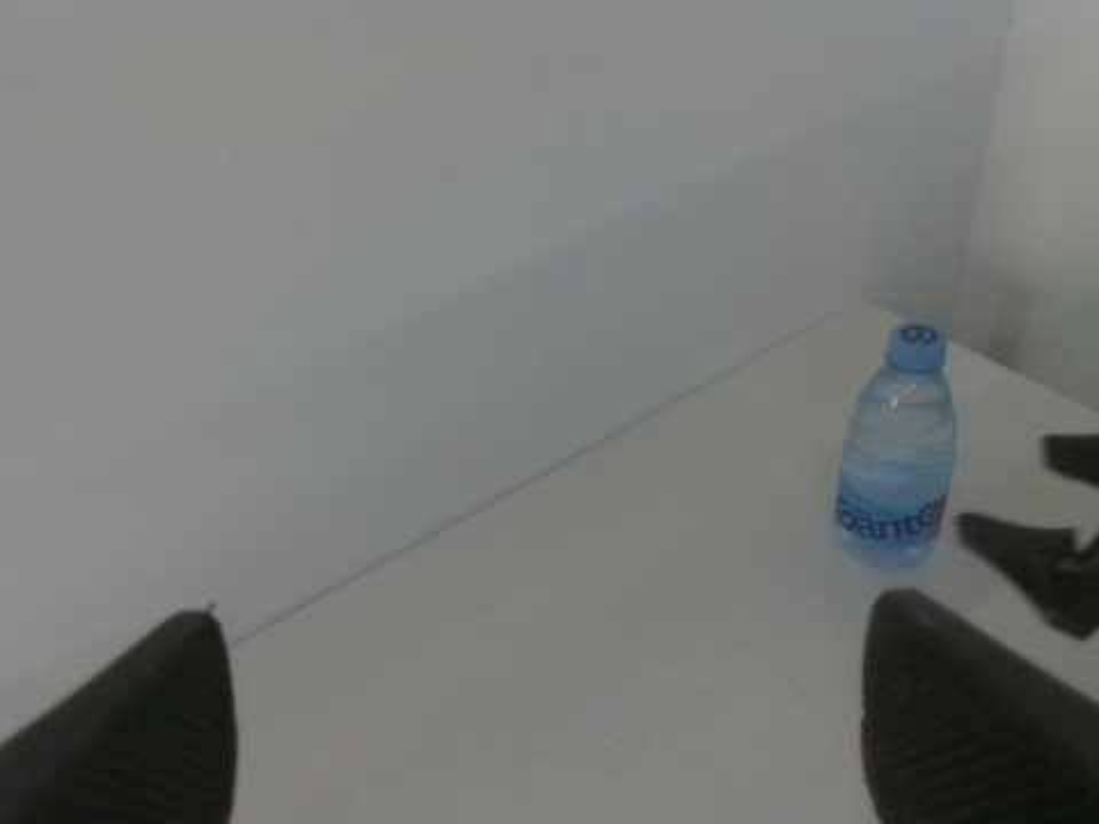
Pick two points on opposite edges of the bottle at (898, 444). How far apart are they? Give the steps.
Physical size ≈ 6.2 cm
Endpoints: (845, 437), (953, 452)
Size in pixels = √((953 − 845)² + (452 − 437)²) = 109 px
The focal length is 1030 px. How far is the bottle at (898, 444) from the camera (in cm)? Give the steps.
Depth = focal length × physical size ÷ size in pixels = 1030 × 6.2 ÷ 109 = 58.6 cm
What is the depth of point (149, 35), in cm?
46.0
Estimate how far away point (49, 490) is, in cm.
54.0
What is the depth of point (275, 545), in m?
0.652
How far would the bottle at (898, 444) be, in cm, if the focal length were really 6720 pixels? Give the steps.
Depth = focal length × physical size ÷ size in pixels = 6720 × 6.2 ÷ 109 = 382.2 cm
